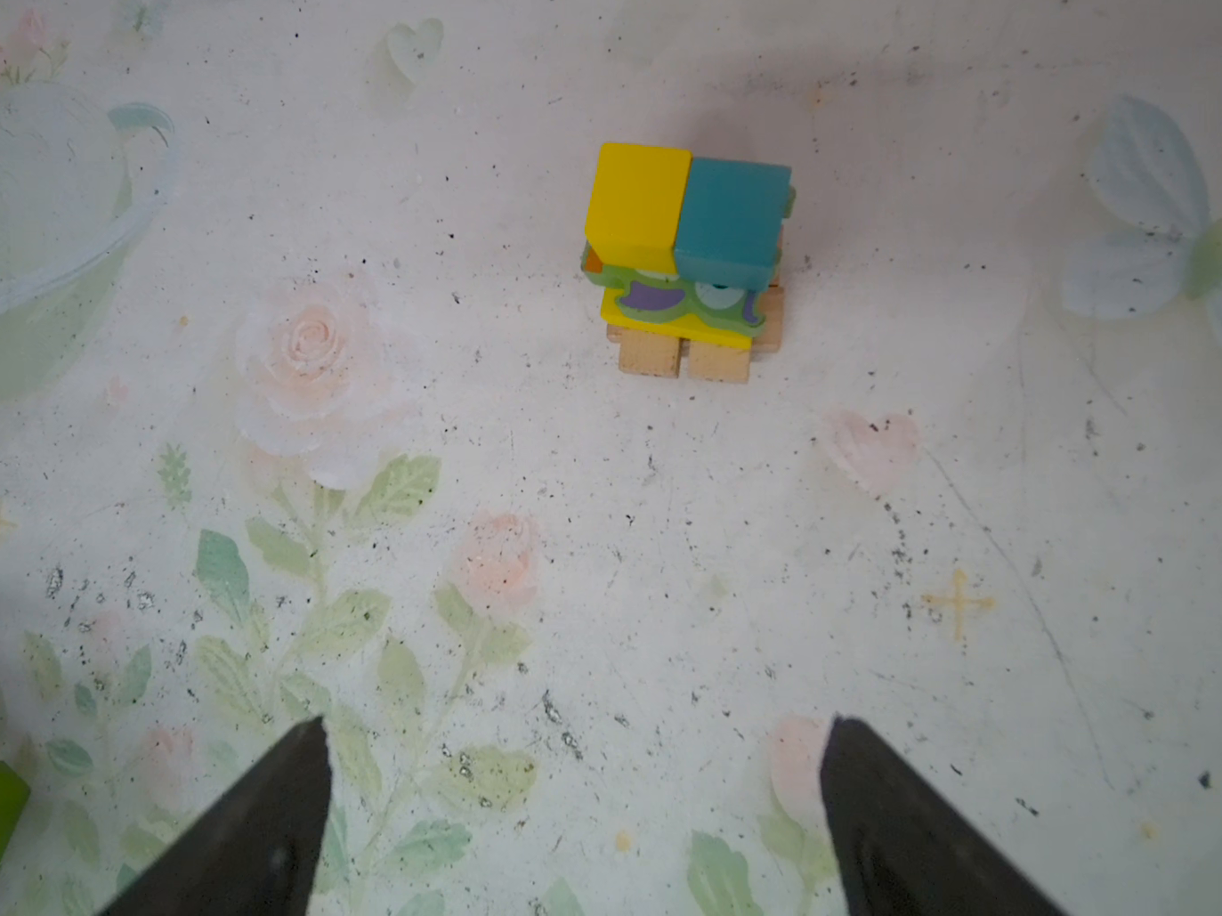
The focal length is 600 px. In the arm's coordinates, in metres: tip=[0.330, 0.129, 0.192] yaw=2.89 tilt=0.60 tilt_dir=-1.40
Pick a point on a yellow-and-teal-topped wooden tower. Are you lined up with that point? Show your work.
Yellow-and-teal-topped wooden tower: pixel (688, 245)
Going straight down, the gripper lands at: (681, 562)
Offset right in the image ≈ 0.013 m
Offset up in the image ≈ 0.105 m
Image right, in the arm's axes = (cos(yaw), sin(yaw)) = (cos(2.89), sin(2.89)) = (-0.969, 0.249)
Image up, in the arm's axes = (-sin(yaw), cos(yaw)) = (-0.249, -0.969)
Move = offset right × image right + offset up × image up = 0.013 × (-0.969, 0.249) + 0.105 × (-0.249, -0.969) = (-0.039, -0.099) m
Goal = tip + move = (0.330, 0.129) + (-0.039, -0.099) = (0.291, 0.030) m
Length of the move = √((-0.039)² + (-0.099)²) = 0.106 m
Lined up (within 0.02 m)? 0.106 ≥ 0.02, so no
